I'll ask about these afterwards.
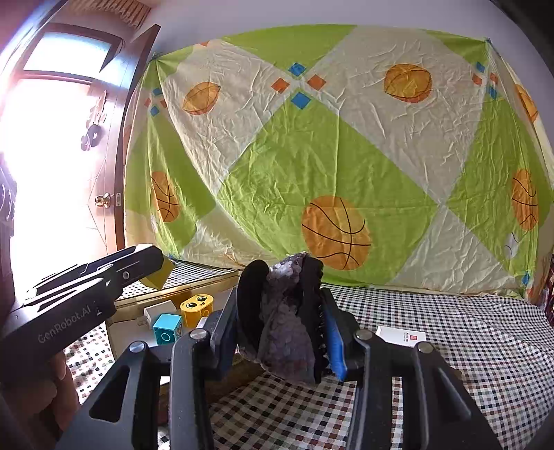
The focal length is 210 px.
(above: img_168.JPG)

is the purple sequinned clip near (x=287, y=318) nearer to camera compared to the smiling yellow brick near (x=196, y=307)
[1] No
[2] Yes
[2]
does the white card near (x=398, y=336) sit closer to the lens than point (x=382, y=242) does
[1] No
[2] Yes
[2]
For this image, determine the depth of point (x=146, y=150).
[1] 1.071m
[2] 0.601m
[2]
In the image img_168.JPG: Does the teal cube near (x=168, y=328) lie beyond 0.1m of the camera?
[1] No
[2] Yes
[2]
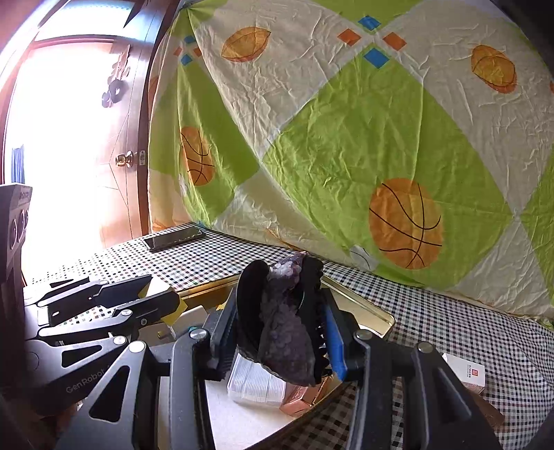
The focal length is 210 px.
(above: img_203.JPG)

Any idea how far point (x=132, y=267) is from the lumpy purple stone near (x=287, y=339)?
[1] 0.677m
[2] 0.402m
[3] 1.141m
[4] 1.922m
[2]
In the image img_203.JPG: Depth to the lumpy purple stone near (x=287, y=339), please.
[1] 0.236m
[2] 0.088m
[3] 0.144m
[2]
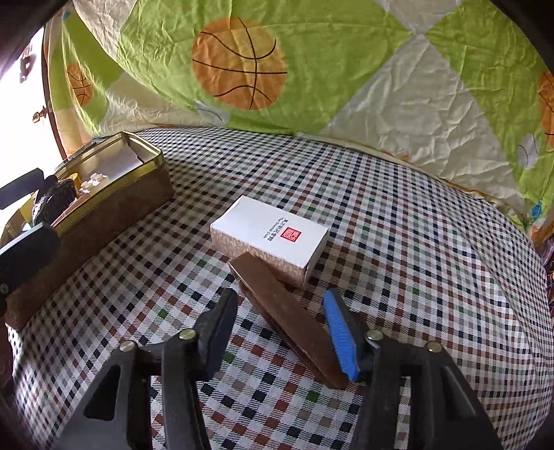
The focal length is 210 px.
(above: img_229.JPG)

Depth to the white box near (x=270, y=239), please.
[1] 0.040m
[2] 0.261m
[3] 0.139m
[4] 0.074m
[3]
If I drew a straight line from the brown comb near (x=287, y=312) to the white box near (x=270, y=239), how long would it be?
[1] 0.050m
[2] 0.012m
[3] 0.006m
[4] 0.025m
[1]
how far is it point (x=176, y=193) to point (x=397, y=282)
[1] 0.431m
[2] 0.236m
[2]
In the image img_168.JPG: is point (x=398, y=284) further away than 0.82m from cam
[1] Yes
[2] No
[2]
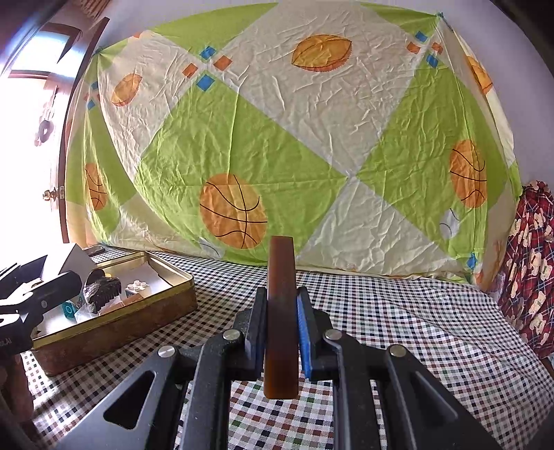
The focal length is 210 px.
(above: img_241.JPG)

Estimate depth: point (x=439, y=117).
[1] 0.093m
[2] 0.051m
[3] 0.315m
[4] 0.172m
[3]
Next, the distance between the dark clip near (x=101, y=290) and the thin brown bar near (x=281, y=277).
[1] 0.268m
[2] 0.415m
[1]
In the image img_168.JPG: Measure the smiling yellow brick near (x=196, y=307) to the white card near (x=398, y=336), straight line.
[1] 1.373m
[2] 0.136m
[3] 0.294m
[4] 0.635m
[3]
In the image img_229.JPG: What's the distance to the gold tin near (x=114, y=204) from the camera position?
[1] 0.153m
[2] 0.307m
[1]
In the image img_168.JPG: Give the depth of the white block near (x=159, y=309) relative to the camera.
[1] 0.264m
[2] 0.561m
[1]
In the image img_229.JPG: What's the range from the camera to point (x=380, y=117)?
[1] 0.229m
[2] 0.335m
[1]
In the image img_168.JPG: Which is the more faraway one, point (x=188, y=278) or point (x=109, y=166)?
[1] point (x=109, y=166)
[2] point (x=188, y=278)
[1]
